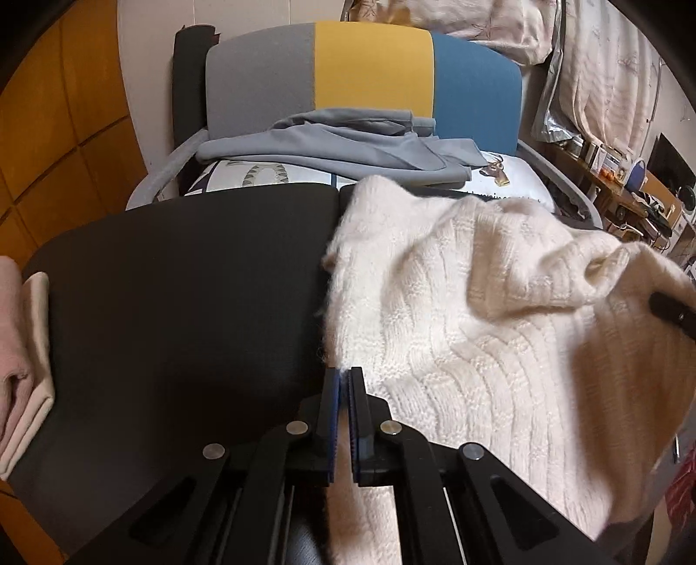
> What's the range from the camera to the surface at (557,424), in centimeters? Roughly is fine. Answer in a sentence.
The surface at (557,424) is at a depth of 12 centimeters.
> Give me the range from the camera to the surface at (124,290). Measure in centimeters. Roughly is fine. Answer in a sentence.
The distance from the camera to the surface at (124,290) is 25 centimeters.
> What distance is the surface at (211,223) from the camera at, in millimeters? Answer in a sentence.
The camera sees the surface at (211,223) at a depth of 324 millimeters.
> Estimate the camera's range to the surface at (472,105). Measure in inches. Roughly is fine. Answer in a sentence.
The surface at (472,105) lies at roughly 25 inches from the camera.
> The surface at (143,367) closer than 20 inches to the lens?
Yes.
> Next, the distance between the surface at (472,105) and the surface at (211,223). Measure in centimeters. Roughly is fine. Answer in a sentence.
The estimated distance from the surface at (211,223) to the surface at (472,105) is 90 centimeters.
